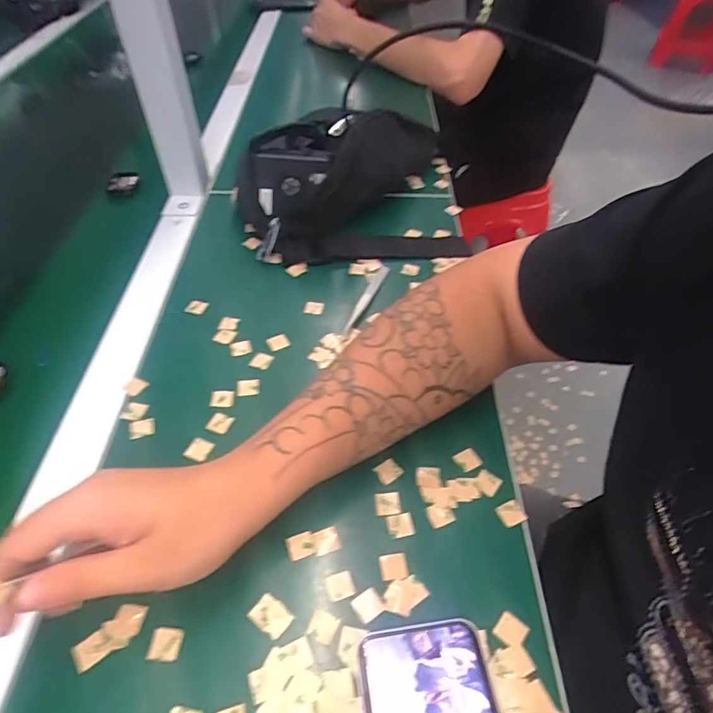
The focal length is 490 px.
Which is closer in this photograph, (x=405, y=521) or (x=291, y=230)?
(x=405, y=521)

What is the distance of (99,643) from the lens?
275 mm

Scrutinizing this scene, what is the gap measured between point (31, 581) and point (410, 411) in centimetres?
22.6

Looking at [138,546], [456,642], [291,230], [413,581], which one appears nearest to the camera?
[138,546]

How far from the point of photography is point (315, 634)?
281 mm

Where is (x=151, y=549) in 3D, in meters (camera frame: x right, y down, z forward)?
(-0.102, 0.096, 0.243)

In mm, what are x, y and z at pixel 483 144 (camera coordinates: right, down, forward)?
(281, -469, 1076)

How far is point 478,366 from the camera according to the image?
348 millimetres

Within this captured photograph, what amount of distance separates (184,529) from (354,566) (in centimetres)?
11.3

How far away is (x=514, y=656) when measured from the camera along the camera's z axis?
276 millimetres

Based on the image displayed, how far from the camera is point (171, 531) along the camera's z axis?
0.246 m

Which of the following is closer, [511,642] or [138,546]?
[138,546]

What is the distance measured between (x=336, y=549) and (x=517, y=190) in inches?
45.98

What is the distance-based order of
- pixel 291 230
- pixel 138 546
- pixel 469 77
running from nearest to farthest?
pixel 138 546, pixel 291 230, pixel 469 77

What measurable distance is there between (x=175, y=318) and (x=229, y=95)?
0.548 meters

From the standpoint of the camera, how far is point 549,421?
4.235 ft

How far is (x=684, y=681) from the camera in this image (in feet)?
0.837

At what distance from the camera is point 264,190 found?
490mm

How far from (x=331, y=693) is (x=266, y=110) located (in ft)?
3.282

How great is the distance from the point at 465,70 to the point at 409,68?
11.0 cm

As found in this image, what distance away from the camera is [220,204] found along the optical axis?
1.955 ft

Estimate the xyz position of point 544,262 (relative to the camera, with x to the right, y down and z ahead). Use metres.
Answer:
(0.127, -0.064, 0.330)

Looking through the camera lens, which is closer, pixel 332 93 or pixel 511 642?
pixel 511 642
